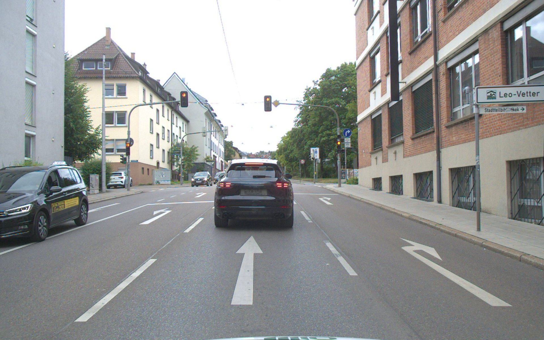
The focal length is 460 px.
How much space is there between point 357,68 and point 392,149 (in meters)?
10.00

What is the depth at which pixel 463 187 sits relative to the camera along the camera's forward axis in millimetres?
15619

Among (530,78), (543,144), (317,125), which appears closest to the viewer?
(543,144)

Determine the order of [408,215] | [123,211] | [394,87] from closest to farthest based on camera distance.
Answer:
[408,215], [123,211], [394,87]

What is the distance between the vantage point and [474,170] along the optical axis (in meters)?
15.0

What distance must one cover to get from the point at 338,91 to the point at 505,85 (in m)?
46.1

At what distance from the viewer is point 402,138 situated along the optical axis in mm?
22581

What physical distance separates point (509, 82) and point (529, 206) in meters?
3.29

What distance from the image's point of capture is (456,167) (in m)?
15.8

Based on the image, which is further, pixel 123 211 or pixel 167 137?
pixel 167 137

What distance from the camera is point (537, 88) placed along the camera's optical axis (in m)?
10.3

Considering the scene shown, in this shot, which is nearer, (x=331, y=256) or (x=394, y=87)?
(x=331, y=256)

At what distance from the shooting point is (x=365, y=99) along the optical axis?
29.8 metres

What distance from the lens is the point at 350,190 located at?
2674 centimetres

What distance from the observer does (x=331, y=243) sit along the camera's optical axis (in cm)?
923

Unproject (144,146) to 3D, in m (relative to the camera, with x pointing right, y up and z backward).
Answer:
(-14.78, 2.19, -51.18)

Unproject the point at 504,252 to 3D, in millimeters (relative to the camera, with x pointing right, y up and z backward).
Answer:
(4205, -1505, -8431)

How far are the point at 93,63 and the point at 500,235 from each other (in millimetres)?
49103

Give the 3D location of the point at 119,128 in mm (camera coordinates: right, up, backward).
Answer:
(-16851, 3955, -49118)

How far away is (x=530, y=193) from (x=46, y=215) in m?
12.0

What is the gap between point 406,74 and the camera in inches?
839

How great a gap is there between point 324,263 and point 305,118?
5721cm

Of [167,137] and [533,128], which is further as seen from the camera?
[167,137]
